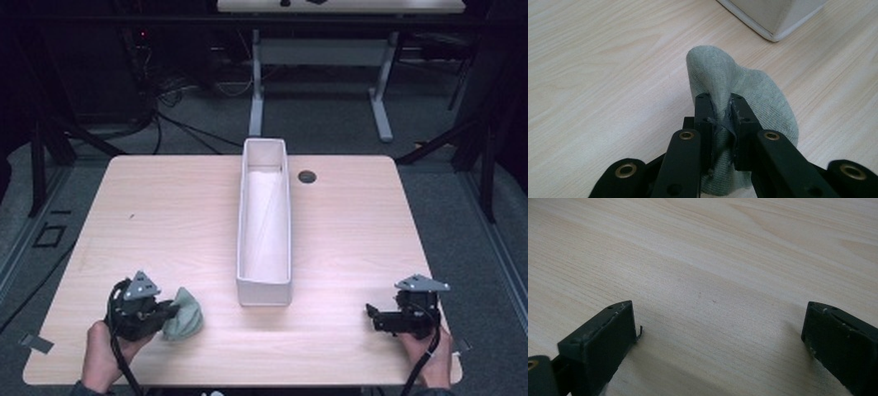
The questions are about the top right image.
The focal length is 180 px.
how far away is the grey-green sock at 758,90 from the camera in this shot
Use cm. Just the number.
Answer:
13.1
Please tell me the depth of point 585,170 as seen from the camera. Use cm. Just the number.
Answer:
14.5
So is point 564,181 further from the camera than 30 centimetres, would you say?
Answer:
nope
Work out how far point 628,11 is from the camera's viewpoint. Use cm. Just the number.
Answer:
21.4
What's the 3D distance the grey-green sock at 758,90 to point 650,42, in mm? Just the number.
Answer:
131
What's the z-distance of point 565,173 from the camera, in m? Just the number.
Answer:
0.144
